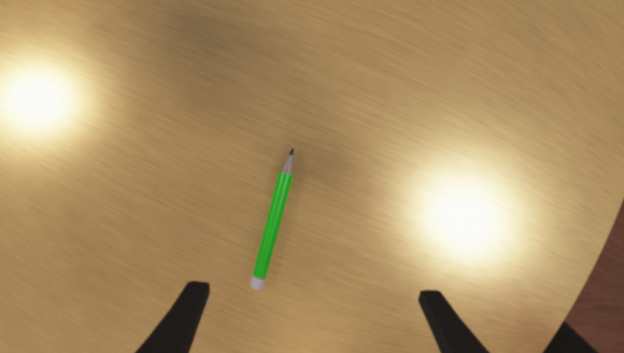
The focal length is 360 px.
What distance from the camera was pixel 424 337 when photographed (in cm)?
25.7

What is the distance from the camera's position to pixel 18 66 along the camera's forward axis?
0.217 meters

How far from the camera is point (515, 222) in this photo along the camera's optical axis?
24.1cm

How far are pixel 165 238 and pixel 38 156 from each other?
0.421ft

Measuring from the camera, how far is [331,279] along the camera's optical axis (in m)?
0.247

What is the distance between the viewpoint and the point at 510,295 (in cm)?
25.2

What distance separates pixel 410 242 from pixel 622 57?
9.65 inches

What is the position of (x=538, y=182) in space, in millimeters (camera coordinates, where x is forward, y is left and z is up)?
(235, -170, -7)

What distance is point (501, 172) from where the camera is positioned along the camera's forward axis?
23.4 centimetres

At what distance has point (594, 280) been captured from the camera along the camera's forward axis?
1001 mm

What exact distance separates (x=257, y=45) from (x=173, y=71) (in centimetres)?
5.9

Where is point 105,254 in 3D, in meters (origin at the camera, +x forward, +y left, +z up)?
(0.245, 0.159, -0.063)

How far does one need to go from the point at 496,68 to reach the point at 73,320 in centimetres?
39.9

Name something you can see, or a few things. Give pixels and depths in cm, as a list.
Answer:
- pen [272, 223]: 22.9 cm

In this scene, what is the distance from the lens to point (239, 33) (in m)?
0.216
